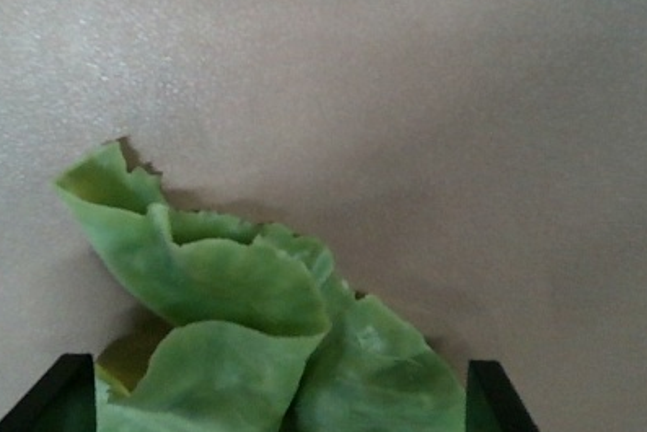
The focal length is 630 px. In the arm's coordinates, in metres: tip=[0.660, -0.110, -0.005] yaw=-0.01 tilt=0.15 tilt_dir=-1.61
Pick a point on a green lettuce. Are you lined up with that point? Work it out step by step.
Green lettuce: at (286, 409)
Spot straight below the gripper: (281, 390)
Offset right in the picture ~ 0.002 m
Offset up in the picture ~ 0.004 m
Picture right, in the arm's axes = (cos(yaw), sin(yaw)) = (cos(-0.01), sin(-0.01)) = (1.000, -0.010)
Picture up, in the arm's axes = (-sin(yaw), cos(yaw)) = (0.010, 1.000)
Move = offset right * picture right + offset up * picture up = 0.002 * (1.000, -0.010) + 0.004 * (0.010, 1.000) = (0.002, 0.004) m
Goal = tip + move = (0.660, -0.110) + (0.002, 0.004) = (0.662, -0.106) m
Distance to move = sqrt(0.002**2 + 0.004**2) = 0.004 m
Lined up (within 0.02 m)? 0.004 < 0.02, so yes
